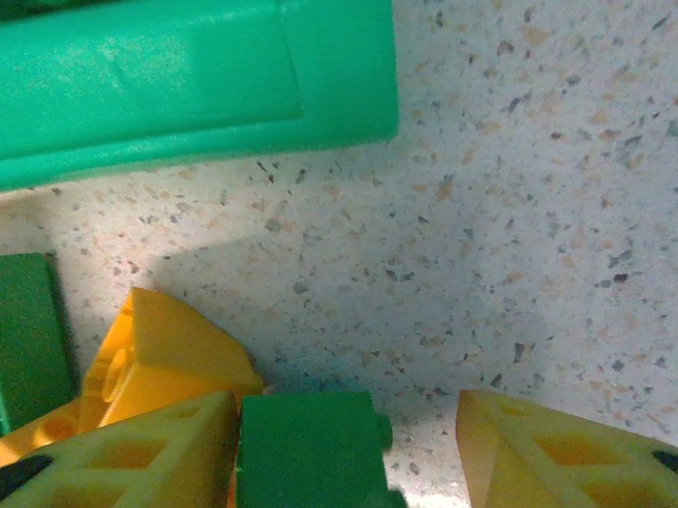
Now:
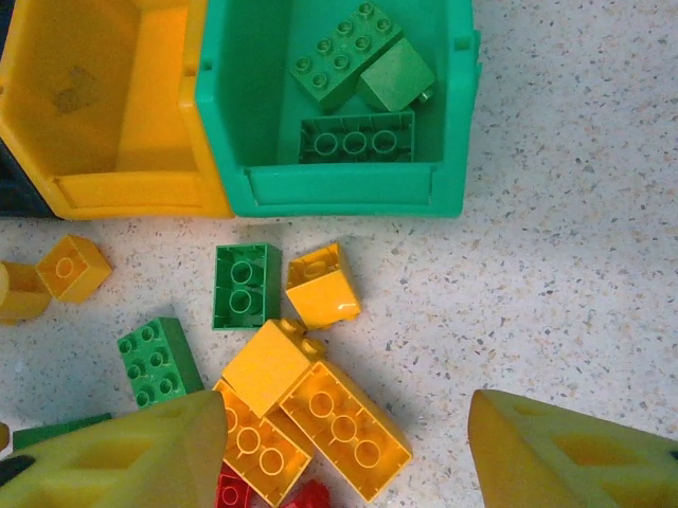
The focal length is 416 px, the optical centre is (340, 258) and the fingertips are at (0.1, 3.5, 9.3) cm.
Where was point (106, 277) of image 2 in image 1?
out of view
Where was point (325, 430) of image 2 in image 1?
out of view
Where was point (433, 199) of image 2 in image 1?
[310, 102]
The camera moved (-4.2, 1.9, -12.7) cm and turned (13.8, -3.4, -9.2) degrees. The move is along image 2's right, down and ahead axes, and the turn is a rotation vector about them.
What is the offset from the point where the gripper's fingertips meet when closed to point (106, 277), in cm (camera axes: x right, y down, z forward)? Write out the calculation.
Same point in image 1: out of view, so can't triangulate
Depth by eye ≈ 27.8 cm
Right of the camera ≈ -15.8 cm
Down from the camera ≈ 1.3 cm
Offset = (right, down, depth) - fingertips = (-15.8, 1.3, 27.8) - (0.1, 3.5, 9.3) = (-15.9, -2.2, 18.5) cm
Between the fingers? no
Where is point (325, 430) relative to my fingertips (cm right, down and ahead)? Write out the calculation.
Same point in image 1: out of view, so can't triangulate
Depth by eye ≈ 20.8 cm
Right of the camera = (x - centre x) * depth / focal length = (325 - 340) * 20.8 / 416 = -0.8 cm
Down from the camera = (y - centre y) * depth / focal length = (430 - 258) * 20.8 / 416 = 8.6 cm
Offset = (right, down, depth) - fingertips = (-0.8, 8.6, 20.8) - (0.1, 3.5, 9.3) = (-0.9, 5.1, 11.5) cm
Between the fingers? no
